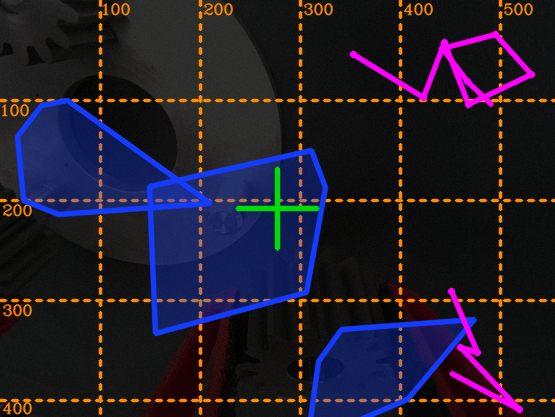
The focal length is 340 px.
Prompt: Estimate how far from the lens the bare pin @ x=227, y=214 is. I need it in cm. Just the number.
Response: 12.0

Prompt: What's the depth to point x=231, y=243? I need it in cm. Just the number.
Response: 15.4

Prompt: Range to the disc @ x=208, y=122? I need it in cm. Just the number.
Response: 12.6

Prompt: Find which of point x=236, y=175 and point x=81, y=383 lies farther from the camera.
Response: point x=81, y=383

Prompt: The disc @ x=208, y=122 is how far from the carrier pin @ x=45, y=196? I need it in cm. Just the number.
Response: 8.0

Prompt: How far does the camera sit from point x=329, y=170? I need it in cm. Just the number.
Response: 13.8

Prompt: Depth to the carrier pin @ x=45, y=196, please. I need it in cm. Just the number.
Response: 14.1

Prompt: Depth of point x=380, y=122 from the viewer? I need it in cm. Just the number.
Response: 12.6

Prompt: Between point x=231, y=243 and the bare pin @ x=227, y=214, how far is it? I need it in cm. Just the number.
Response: 3.7

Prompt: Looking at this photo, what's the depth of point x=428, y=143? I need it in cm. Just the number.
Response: 12.9

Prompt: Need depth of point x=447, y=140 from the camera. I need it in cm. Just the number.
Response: 12.8

